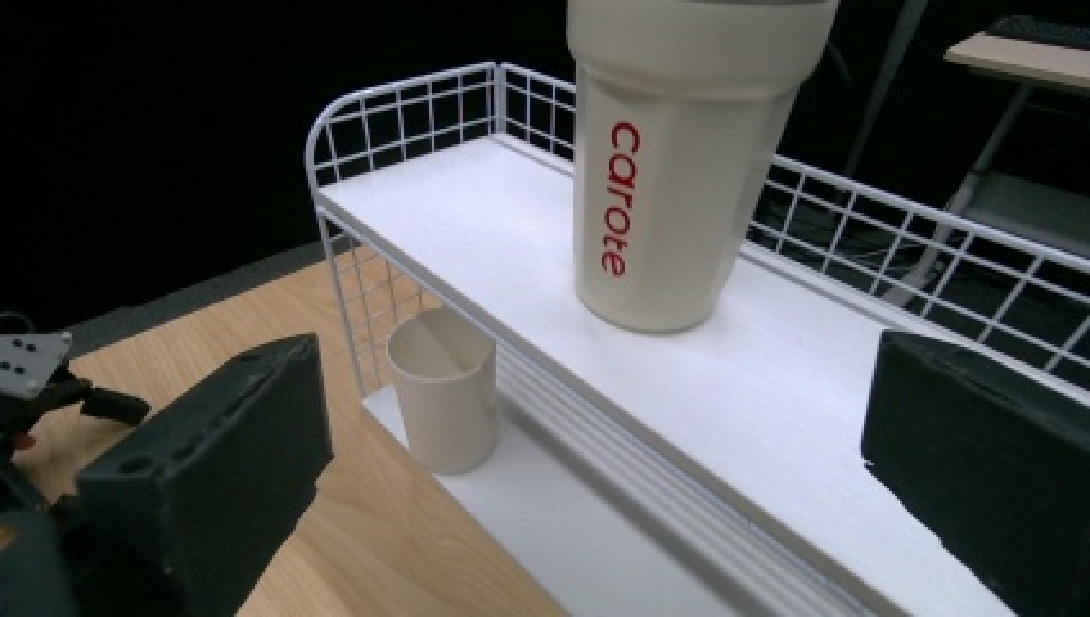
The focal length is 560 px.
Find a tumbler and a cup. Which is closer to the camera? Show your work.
Tumbler: pixel (682, 155), depth ≈ 19.1 cm
Cup: pixel (443, 392), depth ≈ 34.2 cm
Depths: 19.1 < 34.2
Answer: tumbler
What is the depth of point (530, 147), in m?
0.402
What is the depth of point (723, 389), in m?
0.227
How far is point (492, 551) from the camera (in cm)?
37.4
